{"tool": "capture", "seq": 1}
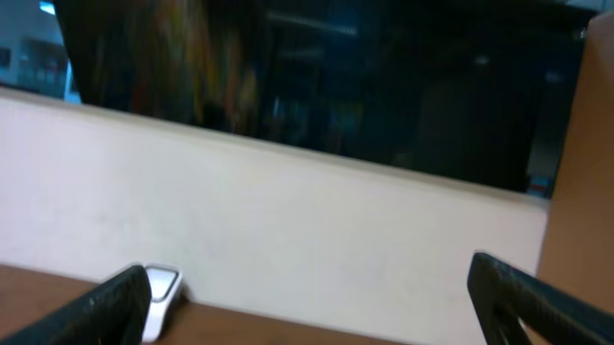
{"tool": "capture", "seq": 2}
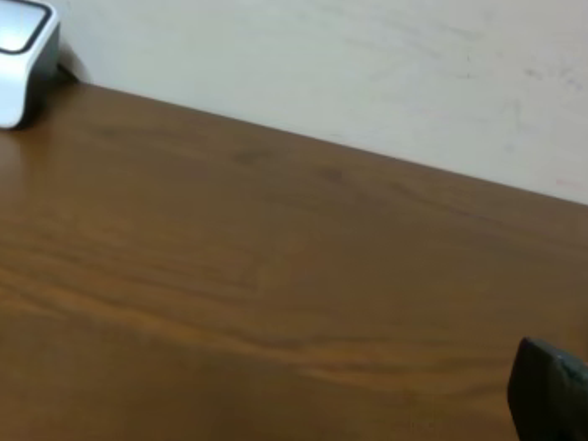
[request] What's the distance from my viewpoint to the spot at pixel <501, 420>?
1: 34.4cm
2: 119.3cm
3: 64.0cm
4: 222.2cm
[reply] 1
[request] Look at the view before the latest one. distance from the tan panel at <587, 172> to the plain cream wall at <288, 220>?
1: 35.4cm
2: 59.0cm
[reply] 2
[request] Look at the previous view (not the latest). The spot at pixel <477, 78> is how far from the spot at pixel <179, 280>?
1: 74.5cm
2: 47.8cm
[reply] 1
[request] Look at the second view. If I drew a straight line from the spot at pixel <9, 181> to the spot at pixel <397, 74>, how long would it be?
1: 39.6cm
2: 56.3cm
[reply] 1
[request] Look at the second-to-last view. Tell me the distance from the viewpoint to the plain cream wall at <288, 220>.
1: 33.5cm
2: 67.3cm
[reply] 2
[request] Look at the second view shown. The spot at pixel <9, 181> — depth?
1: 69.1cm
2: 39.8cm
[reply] 2
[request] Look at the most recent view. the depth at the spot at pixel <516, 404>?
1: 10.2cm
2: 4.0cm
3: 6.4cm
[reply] 1
